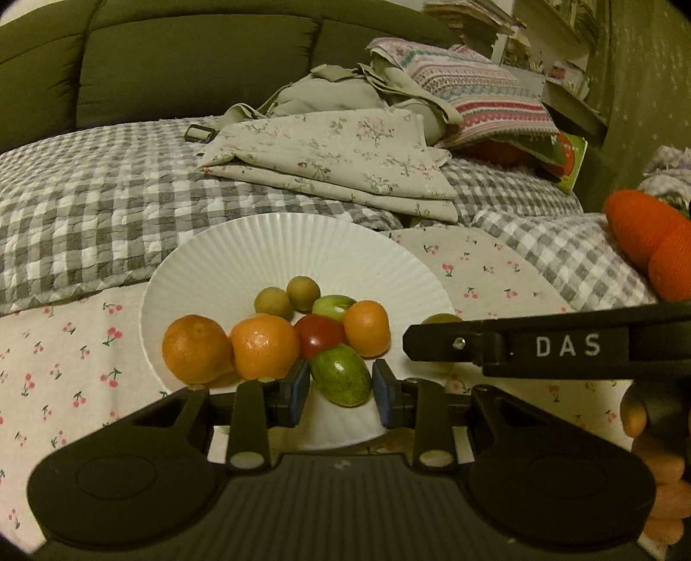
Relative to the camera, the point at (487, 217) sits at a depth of 37.7 centimeters.
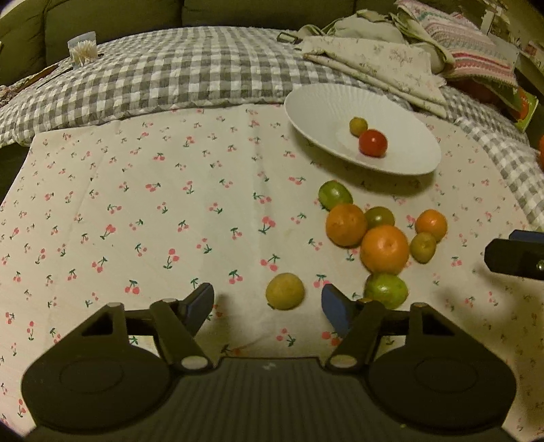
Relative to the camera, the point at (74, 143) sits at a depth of 28.6 centimeters.
